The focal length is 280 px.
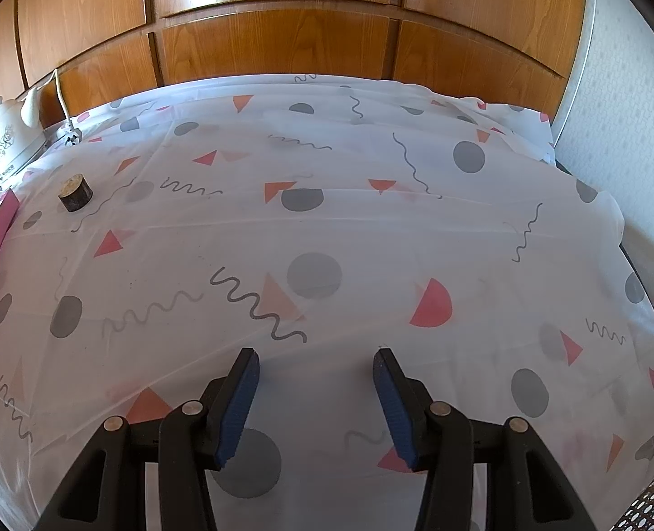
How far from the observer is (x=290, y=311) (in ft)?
0.453

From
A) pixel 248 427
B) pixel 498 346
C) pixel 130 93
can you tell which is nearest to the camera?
pixel 248 427

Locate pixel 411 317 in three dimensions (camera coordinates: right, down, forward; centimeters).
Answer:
(4.4, 2.7, 13.9)

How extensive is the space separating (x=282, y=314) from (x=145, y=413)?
85mm

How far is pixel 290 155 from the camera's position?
0.779 ft

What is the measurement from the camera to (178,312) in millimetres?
132

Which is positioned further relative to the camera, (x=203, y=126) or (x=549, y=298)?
(x=203, y=126)

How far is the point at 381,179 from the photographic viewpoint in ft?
0.724

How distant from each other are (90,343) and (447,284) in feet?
0.695

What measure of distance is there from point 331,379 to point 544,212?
238mm

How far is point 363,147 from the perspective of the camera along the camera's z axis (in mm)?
248

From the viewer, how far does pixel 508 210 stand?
20.7cm

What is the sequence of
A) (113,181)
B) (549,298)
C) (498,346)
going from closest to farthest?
1. (498,346)
2. (549,298)
3. (113,181)

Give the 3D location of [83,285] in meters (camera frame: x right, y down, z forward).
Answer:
(-0.163, 0.011, 0.133)

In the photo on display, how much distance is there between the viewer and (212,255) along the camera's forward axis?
159mm

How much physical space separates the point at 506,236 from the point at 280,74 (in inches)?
15.11

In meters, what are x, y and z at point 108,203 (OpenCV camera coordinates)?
(-0.195, -0.059, 0.188)

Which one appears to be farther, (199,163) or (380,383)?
(199,163)

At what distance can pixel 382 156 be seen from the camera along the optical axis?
24.1 centimetres

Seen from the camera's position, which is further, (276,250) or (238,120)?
(238,120)

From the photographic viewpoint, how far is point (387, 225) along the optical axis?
18.4 cm

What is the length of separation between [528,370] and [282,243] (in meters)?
0.168

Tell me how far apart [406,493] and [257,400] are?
3.00 inches
